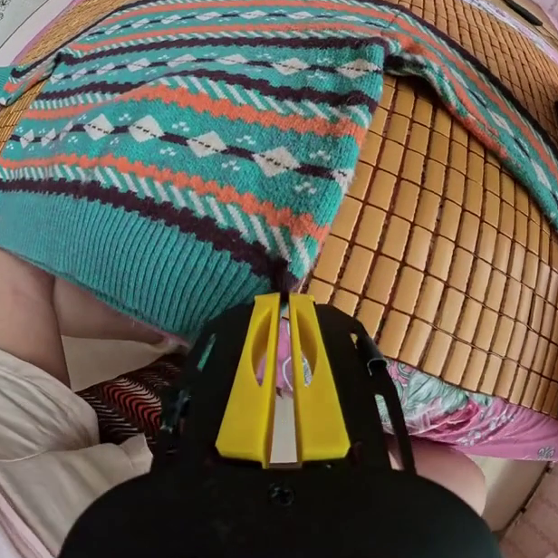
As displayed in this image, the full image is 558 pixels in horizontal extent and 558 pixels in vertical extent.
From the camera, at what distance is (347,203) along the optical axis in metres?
0.269

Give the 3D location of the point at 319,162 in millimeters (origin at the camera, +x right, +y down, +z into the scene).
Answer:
(41, -119, 242)

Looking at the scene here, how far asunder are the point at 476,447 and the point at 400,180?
1.309ft

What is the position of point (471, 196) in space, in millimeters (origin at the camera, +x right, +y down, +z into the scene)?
(248, -111, 263)

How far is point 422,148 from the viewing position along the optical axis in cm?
27.4

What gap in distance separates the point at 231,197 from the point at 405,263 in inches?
7.92

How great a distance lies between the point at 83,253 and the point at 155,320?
0.138m

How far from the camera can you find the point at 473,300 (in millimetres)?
252

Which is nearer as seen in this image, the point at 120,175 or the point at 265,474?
the point at 265,474

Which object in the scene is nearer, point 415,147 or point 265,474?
point 265,474

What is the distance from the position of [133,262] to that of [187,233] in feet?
0.247

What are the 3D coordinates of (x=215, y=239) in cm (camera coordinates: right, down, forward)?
(-6.4, -4.0, 24.7)

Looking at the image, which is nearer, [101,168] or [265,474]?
[265,474]

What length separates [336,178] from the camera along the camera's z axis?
0.233 meters

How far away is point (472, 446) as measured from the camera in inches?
10.16

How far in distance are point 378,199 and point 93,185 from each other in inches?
13.91

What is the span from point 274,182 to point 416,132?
20.9cm

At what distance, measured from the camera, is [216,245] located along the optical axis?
24.7cm

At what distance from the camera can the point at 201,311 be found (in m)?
0.251

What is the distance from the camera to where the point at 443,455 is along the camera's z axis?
0.250 metres

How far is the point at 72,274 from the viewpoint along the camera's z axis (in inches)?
11.00
